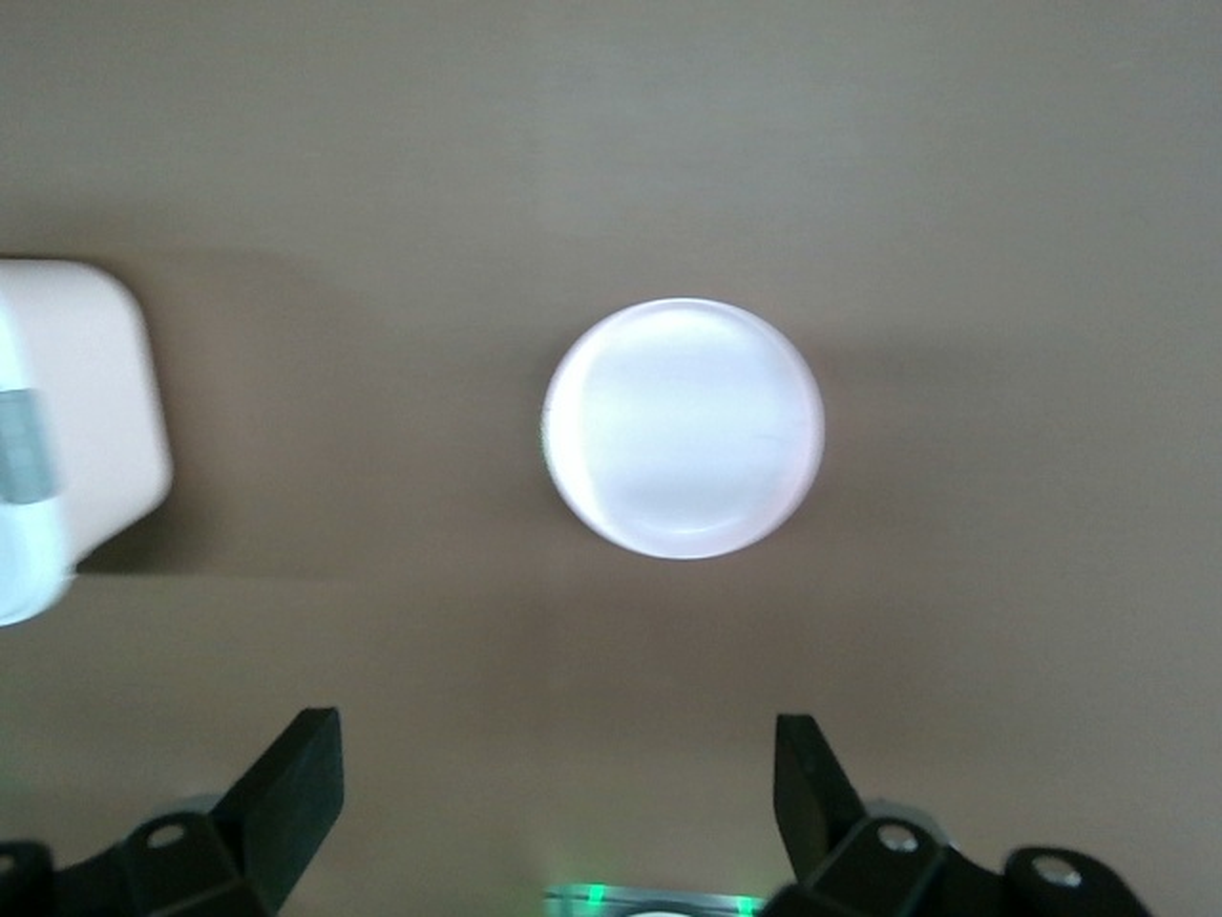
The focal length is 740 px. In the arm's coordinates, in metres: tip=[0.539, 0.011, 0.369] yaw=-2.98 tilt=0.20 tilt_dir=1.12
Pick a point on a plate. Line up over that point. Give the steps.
Plate: pixel (686, 428)
Going straight down, the gripper lands at: (655, 400)
Gap right in the image ≈ 0.022 m
Gap up in the image ≈ -0.020 m
Image right, in the arm's axes = (cos(yaw), sin(yaw)) = (cos(-2.98), sin(-2.98)) = (-0.987, -0.161)
Image up, in the arm's axes = (-sin(yaw), cos(yaw)) = (0.161, -0.987)
Move = gap right × image right + gap up × image up = 0.022 × (-0.987, -0.161) + (-0.020) × (0.161, -0.987) = (-0.025, 0.016) m
Target = tip + move = (0.539, 0.011) + (-0.025, 0.016) = (0.514, 0.027) m
Length of the move = √((-0.025)² + 0.016²) = 0.030 m
Lined up before moving (within 0.02 m)? 0.030 ≥ 0.02, so no
